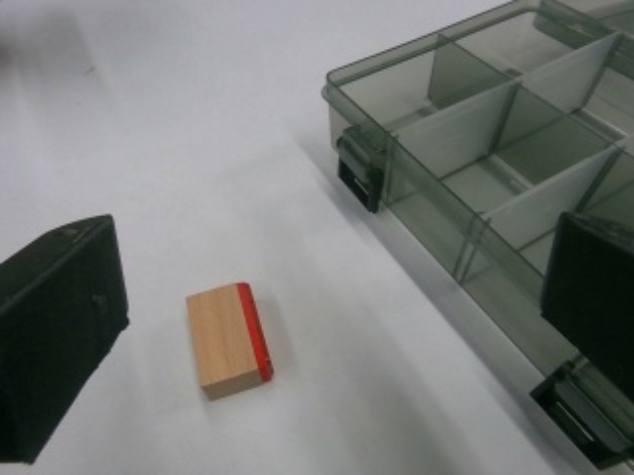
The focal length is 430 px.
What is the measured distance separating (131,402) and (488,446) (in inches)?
4.75

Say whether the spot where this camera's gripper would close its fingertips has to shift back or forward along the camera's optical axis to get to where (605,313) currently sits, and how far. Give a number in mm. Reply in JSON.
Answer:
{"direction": "back", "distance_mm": 37}

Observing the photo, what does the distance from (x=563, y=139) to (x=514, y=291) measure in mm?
76

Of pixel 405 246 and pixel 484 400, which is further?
pixel 405 246

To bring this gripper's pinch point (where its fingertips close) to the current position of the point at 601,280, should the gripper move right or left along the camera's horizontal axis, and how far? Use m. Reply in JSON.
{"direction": "right", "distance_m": 0.044}

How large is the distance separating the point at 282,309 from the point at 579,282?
0.11 meters

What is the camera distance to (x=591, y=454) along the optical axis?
0.417 ft

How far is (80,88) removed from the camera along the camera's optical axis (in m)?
0.27

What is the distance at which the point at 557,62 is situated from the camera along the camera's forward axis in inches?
7.39

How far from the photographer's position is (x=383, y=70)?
0.662ft

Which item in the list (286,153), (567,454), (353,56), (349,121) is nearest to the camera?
(567,454)

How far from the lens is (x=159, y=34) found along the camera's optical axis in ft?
1.00

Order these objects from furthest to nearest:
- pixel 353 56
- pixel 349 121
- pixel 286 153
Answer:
pixel 353 56 → pixel 286 153 → pixel 349 121

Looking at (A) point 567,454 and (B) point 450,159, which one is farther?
(B) point 450,159

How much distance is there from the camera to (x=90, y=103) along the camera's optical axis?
0.26 metres

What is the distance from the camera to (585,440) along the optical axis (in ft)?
0.42

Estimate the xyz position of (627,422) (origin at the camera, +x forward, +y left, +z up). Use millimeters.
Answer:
(112, -79, -47)

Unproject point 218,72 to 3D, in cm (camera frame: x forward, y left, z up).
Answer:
(27.1, 6.2, 10.5)

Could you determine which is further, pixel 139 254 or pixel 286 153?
pixel 286 153

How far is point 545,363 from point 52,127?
10.78 inches

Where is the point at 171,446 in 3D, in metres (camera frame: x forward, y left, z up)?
(0.140, 0.048, -0.069)

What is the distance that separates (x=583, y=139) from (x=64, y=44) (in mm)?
332

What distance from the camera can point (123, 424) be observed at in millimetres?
145

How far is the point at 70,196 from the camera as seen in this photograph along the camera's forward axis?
8.31 inches

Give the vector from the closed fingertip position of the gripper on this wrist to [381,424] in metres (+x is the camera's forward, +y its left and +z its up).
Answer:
(0.029, -0.016, -0.053)

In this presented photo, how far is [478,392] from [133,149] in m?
0.20

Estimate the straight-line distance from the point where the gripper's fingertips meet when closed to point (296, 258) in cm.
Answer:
7.2
